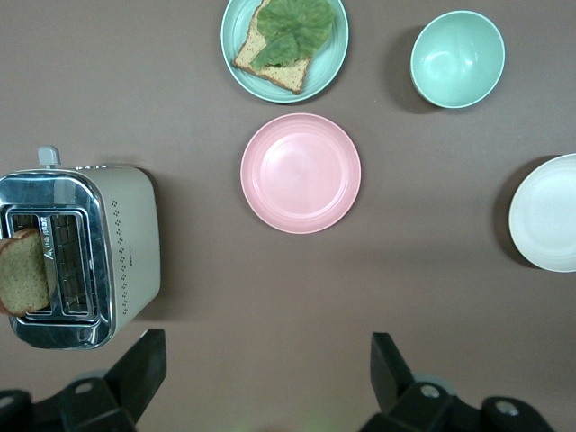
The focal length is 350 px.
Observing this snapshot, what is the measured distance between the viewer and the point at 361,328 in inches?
25.19

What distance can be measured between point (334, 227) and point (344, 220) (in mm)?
21

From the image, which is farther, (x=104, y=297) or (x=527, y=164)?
(x=527, y=164)

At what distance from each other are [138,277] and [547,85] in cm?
71.1

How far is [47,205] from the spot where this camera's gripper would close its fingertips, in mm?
414

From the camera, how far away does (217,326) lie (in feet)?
2.145

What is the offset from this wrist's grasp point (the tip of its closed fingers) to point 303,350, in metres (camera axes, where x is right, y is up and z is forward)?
(0.035, -0.183, 0.490)

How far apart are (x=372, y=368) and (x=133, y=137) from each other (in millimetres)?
580

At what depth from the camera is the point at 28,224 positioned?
1.481 feet

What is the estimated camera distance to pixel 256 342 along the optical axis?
2.152 ft

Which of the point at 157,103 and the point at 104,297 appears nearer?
the point at 104,297

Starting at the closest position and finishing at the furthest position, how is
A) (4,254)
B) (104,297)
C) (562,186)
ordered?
(4,254), (104,297), (562,186)

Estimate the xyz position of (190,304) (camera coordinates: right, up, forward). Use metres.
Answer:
(-0.187, -0.158, 0.649)

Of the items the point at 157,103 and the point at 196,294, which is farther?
the point at 196,294

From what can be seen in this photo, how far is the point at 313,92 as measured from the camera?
557 millimetres

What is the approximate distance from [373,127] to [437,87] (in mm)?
115

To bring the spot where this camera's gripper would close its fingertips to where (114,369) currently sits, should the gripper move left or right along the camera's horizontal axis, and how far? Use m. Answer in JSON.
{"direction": "left", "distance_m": 0.049}

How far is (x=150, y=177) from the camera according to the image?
0.608 m

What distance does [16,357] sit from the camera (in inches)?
26.88

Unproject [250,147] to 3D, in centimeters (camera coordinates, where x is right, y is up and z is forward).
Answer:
(-6.7, 12.1, 58.2)

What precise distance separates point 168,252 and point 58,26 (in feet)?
1.360

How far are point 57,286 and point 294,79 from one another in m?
0.457

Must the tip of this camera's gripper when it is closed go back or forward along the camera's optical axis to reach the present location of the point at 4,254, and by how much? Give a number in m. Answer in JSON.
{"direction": "forward", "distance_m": 0.247}

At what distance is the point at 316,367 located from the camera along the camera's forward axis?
65.9cm

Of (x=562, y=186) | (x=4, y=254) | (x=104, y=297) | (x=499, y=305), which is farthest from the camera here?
(x=499, y=305)

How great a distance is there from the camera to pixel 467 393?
0.652m

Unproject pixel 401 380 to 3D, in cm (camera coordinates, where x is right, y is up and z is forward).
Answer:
(3.7, -5.3, 11.4)
